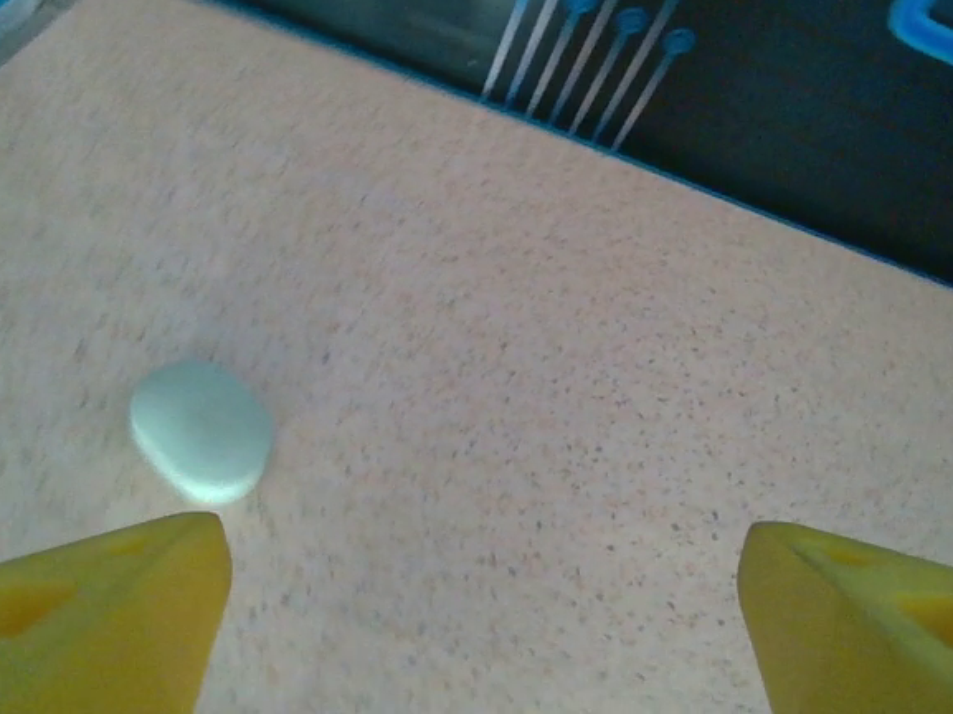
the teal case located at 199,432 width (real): 6.0 cm
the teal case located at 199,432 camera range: 24.3 cm
